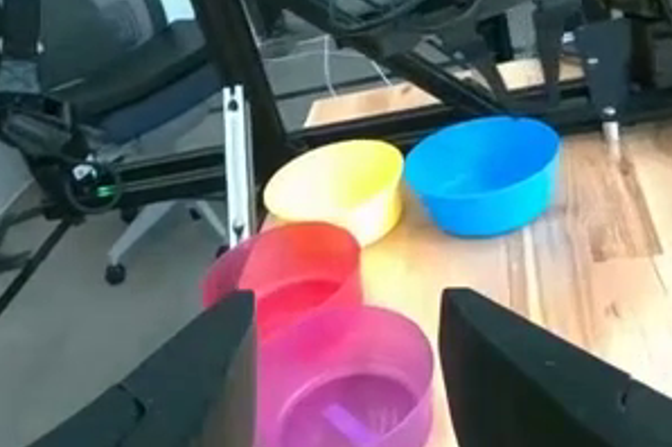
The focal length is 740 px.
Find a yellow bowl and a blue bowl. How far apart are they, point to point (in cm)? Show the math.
Yellow bowl: at (337, 186), depth ≈ 64.4 cm
Blue bowl: at (483, 165), depth ≈ 61.8 cm
Offset in the image plane ≈ 12.3 cm
Depth offset = 64.4 - 61.8 = 2.6 cm
Straight-line distance = √(offset in the image plane² + depth offset²) = √(12.3² + 2.6²) = 12.6 cm
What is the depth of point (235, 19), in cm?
66.9
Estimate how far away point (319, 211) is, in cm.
63.4
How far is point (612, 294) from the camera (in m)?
0.47
